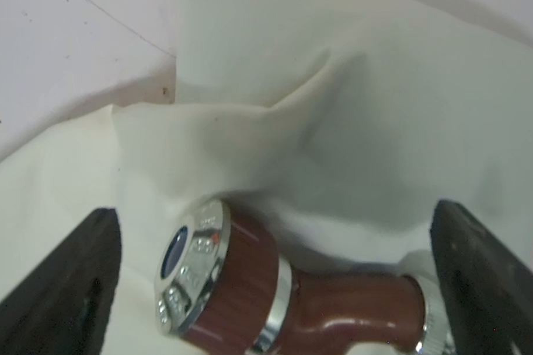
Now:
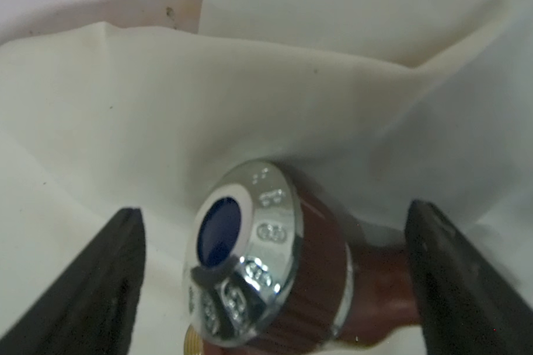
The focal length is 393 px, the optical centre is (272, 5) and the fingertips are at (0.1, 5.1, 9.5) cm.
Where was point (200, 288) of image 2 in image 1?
[157, 295]
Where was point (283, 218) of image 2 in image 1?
[212, 236]
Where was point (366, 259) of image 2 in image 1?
[305, 282]
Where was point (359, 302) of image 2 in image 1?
[294, 317]
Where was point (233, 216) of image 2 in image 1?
[184, 239]
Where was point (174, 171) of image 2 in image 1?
[158, 210]
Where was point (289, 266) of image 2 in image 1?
[212, 271]
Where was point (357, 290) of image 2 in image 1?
[292, 306]
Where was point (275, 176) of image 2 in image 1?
[216, 207]
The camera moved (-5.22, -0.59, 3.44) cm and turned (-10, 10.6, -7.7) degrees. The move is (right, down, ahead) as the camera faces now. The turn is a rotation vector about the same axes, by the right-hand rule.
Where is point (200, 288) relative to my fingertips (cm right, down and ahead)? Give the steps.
In image 1: (157, 295)
Lens distortion: small
With the camera's turn undone = (157, 295) rotated by (10, -10.6, 7.7) degrees = (56, 197)
Parallax in x = 56 - 200 = -144 px
Pixels from centre = 56 - 272 = -216 px
Depth = (focal length * move right - pixels from centre * move ahead) / parallax = (393 * (-5.22) - (-216) * 3.44) / (-144) = (-2051.46 - (-743.04)) / (-144) = -1308.42 / (-144) = 9.1 cm
Right of the camera ~ -1.7 cm
Down from the camera ~ 6.1 cm
Offset = (right, down, depth) - fingertips = (-1.7, 6.1, 9.1) - (0.1, 5.1, 9.5) = (-1.8, 1.0, -0.4) cm
Is that point where the fingertips would close? yes
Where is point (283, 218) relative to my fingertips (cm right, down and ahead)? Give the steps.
In image 1: (212, 236)
Lens distortion: small
With the camera's turn undone = (212, 236) rotated by (10, -10.6, 7.7) degrees = (117, 146)
Parallax in x = 117 - 283 = -166 px
Pixels from centre = 117 - 272 = -155 px
Depth = (focal length * move right - pixels from centre * move ahead) / parallax = (393 * (-5.22) - (-155) * 3.44) / (-166) = (-2051.46 - (-533.2)) / (-166) = -1518.26 / (-166) = 9.1 cm
Right of the camera ~ 0.2 cm
Down from the camera ~ 4.7 cm
Offset = (right, down, depth) - fingertips = (0.2, 4.7, 9.1) - (0.1, 5.1, 9.5) = (0.1, -0.4, -0.4) cm
Is that point where the fingertips would close? yes
